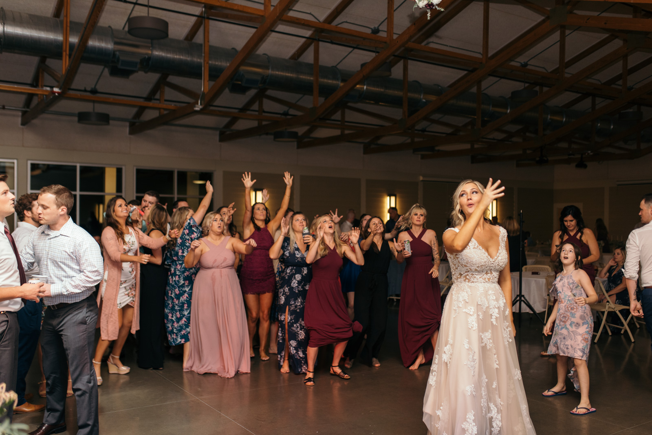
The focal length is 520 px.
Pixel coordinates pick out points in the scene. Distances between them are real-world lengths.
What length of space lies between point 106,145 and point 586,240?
31.0 ft

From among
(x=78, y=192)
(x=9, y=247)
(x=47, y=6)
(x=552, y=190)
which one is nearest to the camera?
(x=9, y=247)

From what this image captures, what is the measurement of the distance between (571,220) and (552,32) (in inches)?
160

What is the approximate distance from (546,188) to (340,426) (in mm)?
16821

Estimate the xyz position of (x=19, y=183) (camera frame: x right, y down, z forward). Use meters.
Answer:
(-6.01, -0.68, 10.11)

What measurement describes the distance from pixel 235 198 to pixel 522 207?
33.4ft

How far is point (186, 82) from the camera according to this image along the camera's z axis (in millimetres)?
10117

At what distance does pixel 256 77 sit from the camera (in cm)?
812

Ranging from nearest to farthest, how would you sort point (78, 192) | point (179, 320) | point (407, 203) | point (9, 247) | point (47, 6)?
point (9, 247) < point (179, 320) < point (47, 6) < point (78, 192) < point (407, 203)

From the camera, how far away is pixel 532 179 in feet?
58.9

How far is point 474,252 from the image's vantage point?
2986mm

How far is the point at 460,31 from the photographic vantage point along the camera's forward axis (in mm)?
9516

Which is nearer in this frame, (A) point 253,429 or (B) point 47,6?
(A) point 253,429

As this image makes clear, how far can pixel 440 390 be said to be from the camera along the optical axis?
305cm

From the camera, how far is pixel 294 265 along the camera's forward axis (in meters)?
4.98

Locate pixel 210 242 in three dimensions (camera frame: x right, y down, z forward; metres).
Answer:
(-1.10, 0.23, 4.91)

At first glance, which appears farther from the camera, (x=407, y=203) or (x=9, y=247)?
(x=407, y=203)

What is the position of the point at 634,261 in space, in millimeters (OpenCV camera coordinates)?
(2398, 341, 4008)

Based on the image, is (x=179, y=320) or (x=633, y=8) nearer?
(x=179, y=320)

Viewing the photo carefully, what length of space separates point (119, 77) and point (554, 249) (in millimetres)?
6433

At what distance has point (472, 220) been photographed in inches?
109

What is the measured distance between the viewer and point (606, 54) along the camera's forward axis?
1060cm

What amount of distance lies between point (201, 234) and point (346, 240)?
143 centimetres
